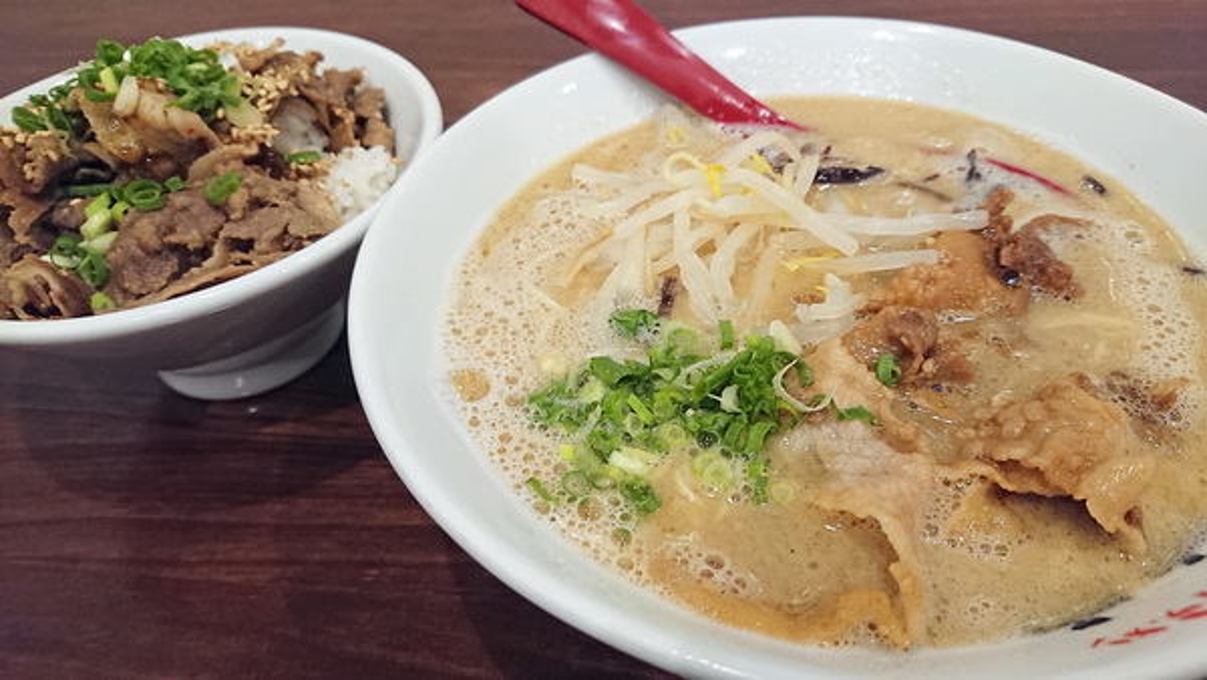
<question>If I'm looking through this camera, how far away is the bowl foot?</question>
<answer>roughly 0.314 meters</answer>
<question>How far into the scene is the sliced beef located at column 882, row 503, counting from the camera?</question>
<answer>roughly 0.224 meters</answer>
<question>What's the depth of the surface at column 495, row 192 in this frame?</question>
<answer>roughly 0.311 meters</answer>
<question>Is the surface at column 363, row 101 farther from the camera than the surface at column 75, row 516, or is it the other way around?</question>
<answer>the surface at column 363, row 101</answer>
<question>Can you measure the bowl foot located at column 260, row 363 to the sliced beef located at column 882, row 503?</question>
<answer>roughly 0.185 meters</answer>
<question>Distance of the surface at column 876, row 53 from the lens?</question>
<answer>roughly 0.342 meters</answer>
